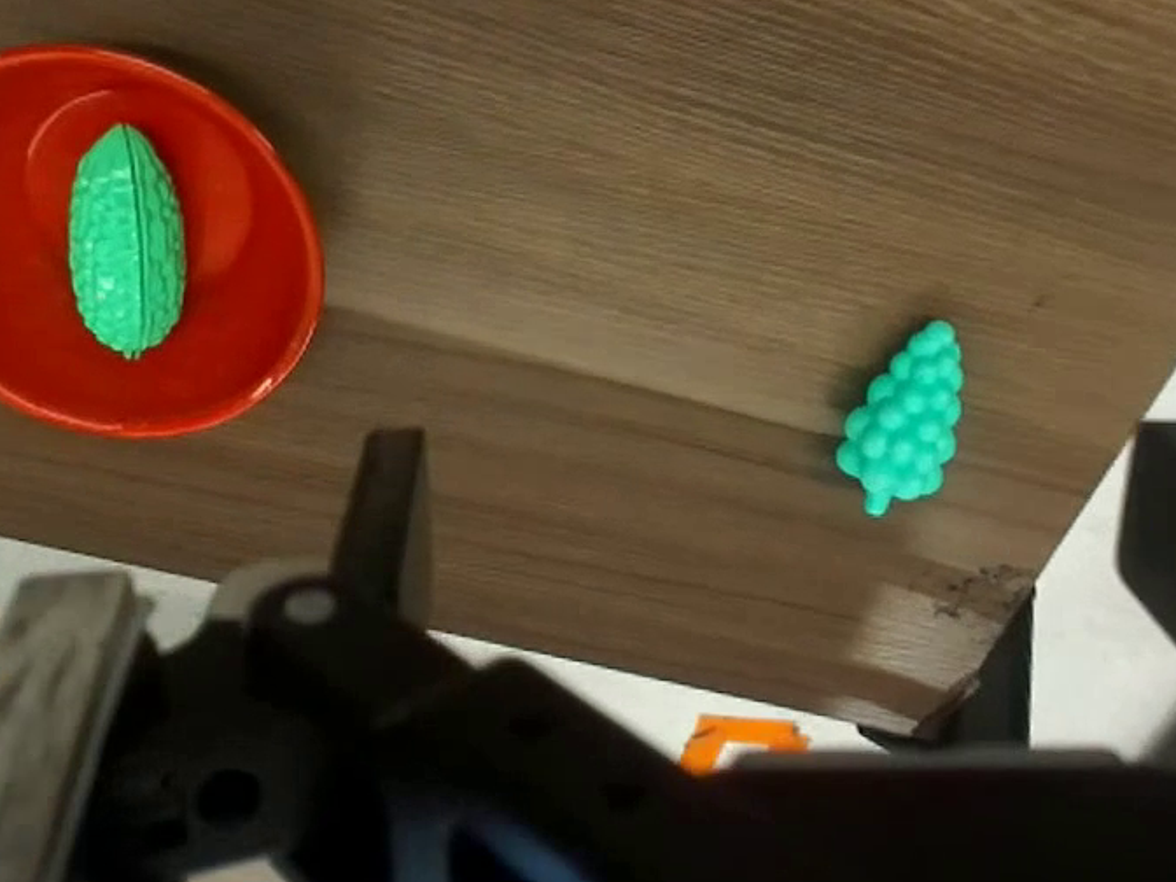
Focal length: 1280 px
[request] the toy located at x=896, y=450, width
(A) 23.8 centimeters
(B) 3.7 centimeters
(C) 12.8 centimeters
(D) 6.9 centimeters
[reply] B
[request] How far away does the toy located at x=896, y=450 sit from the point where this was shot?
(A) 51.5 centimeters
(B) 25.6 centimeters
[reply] A
